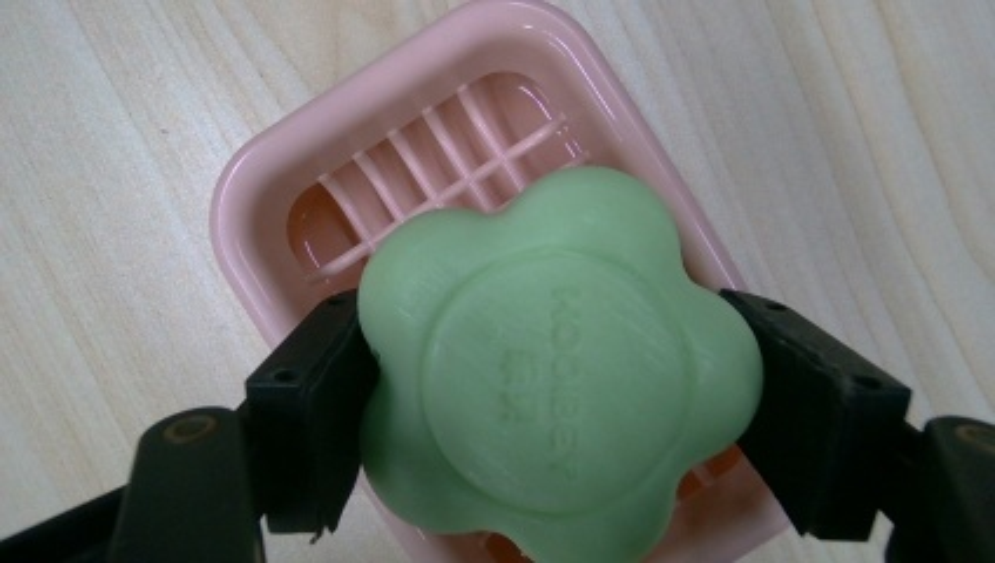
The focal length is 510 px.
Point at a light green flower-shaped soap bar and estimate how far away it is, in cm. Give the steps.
Position in the image: (569, 385)
Opposite edges: (381, 365), (759, 365)
Size in pixels = 759 − 381 = 378 px
Physical size ≈ 5.5 cm
Depth = focal length × physical size / size in pixels = 510 × 5.5 / 378 = 7.4 cm
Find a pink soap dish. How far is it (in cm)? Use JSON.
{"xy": [491, 104], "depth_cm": 11.1}
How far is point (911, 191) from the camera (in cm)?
13.0
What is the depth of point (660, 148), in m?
0.10
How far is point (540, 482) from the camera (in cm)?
6.9
